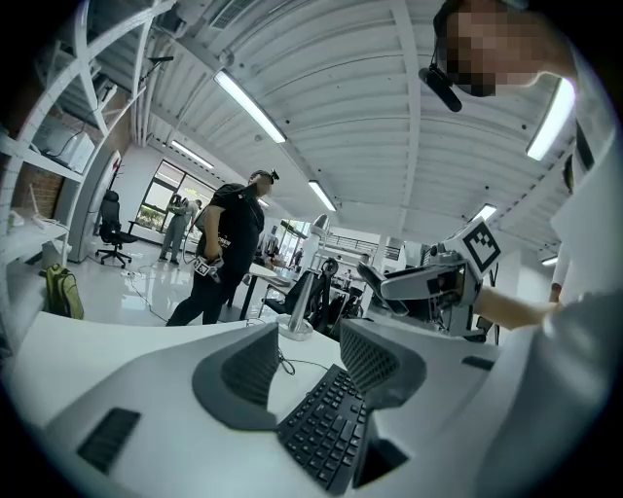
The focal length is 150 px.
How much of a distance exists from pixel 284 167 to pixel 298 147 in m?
0.789

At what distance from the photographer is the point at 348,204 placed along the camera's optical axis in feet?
12.298

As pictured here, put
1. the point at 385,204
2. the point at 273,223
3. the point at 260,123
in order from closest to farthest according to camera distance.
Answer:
the point at 260,123
the point at 385,204
the point at 273,223

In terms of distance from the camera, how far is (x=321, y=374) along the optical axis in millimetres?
319

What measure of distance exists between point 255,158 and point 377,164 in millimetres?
2567

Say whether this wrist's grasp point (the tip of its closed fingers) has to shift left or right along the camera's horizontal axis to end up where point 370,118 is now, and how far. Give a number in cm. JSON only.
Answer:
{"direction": "right", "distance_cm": 72.7}

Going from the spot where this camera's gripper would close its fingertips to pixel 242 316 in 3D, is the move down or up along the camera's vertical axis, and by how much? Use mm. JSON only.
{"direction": "down", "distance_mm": 845}

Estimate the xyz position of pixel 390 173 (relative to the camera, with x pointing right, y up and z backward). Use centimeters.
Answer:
(137.7, 131.2, -218.5)

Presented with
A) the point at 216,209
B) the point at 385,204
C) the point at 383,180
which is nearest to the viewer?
the point at 216,209

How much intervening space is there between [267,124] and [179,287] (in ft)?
8.980

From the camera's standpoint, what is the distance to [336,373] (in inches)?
12.34

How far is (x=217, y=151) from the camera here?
274.7cm

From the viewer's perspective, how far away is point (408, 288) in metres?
0.155

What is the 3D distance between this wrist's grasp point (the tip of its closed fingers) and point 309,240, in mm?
333

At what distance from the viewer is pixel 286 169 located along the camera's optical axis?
10.056 feet

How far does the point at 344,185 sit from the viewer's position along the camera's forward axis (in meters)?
3.048

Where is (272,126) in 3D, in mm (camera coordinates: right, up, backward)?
(-500, 1579, -1528)

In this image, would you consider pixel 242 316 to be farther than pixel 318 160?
No

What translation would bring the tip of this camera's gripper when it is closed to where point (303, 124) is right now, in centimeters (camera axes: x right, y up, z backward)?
(-12.3, 191.8, -167.1)

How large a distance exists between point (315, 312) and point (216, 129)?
142.82 inches

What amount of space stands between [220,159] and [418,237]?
5.751 metres

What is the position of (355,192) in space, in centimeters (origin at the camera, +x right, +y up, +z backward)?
(102.0, 130.9, -313.7)

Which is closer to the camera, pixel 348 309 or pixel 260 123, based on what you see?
pixel 348 309

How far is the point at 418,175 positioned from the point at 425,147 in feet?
1.966

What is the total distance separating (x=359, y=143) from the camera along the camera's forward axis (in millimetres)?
1839

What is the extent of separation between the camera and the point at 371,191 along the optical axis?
2.900 metres
